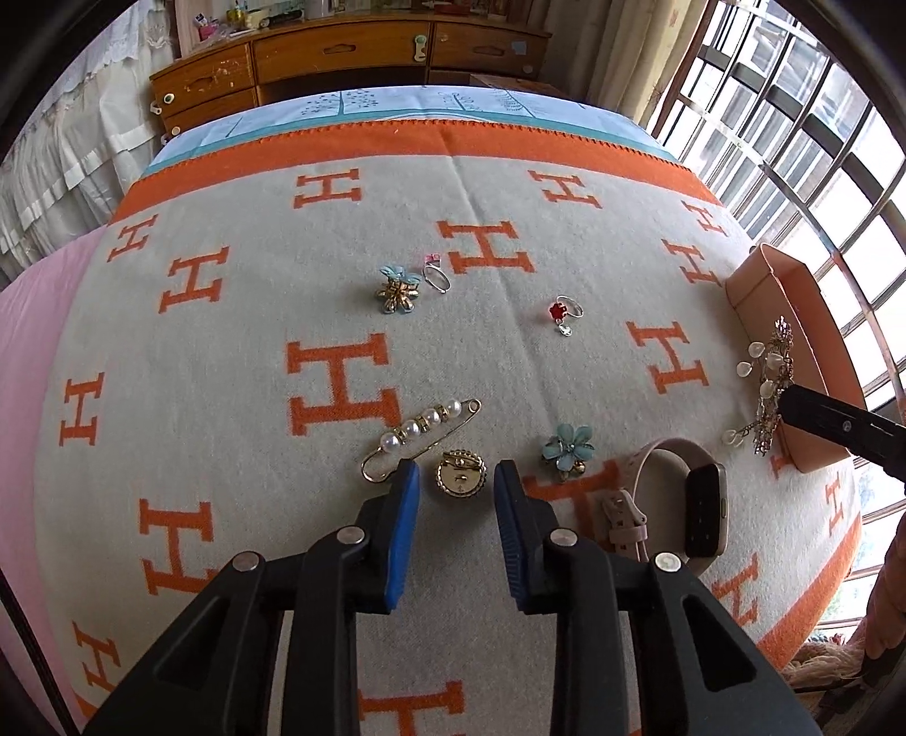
(1) I'm wondering whether the gold round charm seen at (460, 471) is less wide than 0.0077 m.
Solution: no
(2) depth from camera for the gold round charm seen at (460, 471)
(in metres)
Solution: 0.130 m
(3) I'd like to know the distance between the pearl safety pin seen at (439, 415) and the gold round charm seen at (460, 471). (in metres)
Solution: 0.024 m
